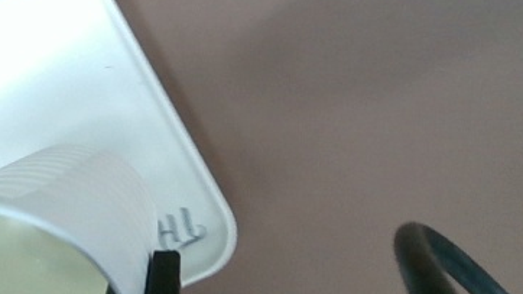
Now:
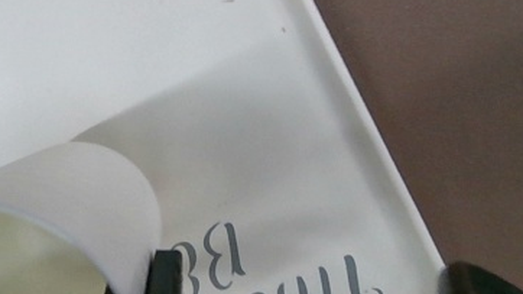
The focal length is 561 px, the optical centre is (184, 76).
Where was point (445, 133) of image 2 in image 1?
[234, 138]
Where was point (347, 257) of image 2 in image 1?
[182, 208]
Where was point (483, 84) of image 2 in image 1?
[252, 111]
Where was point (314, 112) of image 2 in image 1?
[160, 128]
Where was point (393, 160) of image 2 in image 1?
[206, 153]
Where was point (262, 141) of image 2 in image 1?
[132, 145]
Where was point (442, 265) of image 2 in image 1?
[233, 211]
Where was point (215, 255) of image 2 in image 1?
hidden
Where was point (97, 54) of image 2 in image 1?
[35, 98]
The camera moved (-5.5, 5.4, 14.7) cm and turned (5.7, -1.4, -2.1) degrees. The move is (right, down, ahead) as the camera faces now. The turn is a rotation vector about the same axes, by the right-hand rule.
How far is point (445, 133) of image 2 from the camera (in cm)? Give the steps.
Match in image 1: (234, 138)
Lens distortion: small
Without the rotation = (234, 138) rotated by (-5.7, 1.4, 2.1) degrees = (245, 198)
Parallax in x = 245 - 445 = -200 px
Pixels from centre = 245 - 184 = 61 px
Depth = (focal length * move right - pixels from centre * move ahead) / parallax = (561 * (-5.5) - 61 * 14.7) / (-200) = (-3085.5 - 896.7) / (-200) = -3982.2 / (-200) = 19.9 cm
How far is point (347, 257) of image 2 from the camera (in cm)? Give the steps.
Match in image 1: (182, 208)
Lens distortion: small
Without the rotation = (182, 208) rotated by (-5.7, 1.4, 2.1) degrees = (190, 269)
Parallax in x = 190 - 347 = -157 px
Pixels from centre = 190 - 184 = 6 px
Depth = (focal length * move right - pixels from centre * move ahead) / parallax = (561 * (-5.5) - 6 * 14.7) / (-157) = (-3085.5 - 88.2) / (-157) = -3173.7 / (-157) = 20.2 cm
